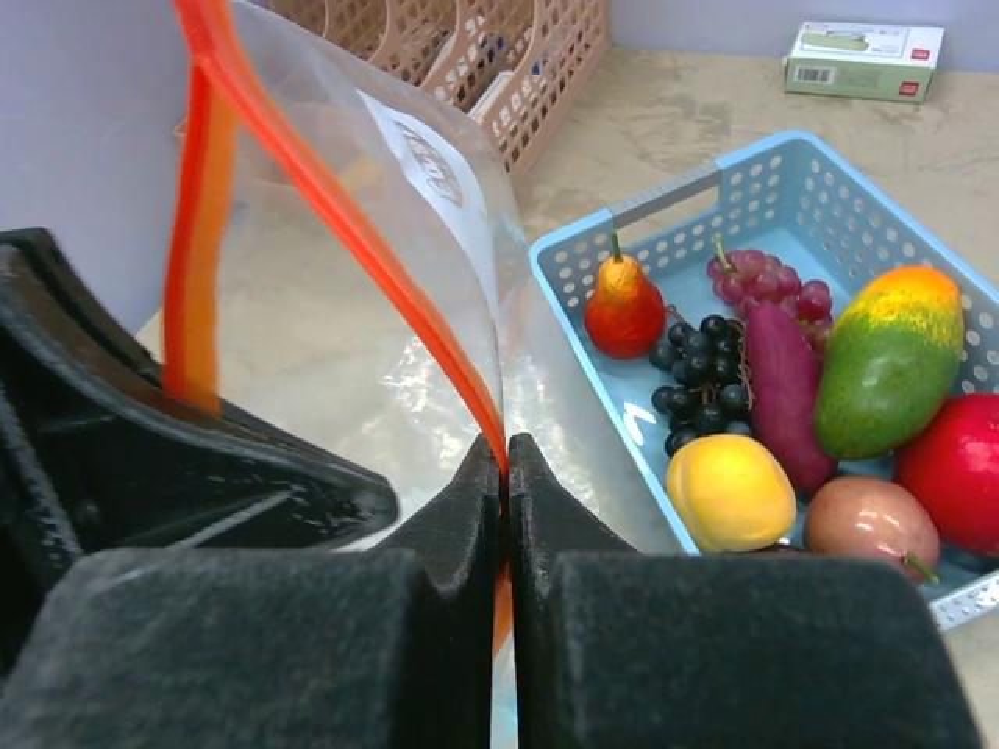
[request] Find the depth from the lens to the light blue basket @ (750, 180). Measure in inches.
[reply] Estimated at 16.7 in.
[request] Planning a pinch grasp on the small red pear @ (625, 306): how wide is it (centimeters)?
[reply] It measures about 5.4 cm.
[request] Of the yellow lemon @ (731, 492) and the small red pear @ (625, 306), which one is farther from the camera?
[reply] Probably the small red pear.
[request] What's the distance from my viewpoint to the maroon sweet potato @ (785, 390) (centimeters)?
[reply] It's about 34.8 cm away.
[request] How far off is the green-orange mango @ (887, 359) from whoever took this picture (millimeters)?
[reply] 300 mm or so.
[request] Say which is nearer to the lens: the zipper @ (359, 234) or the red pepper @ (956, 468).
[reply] The zipper sits closer.
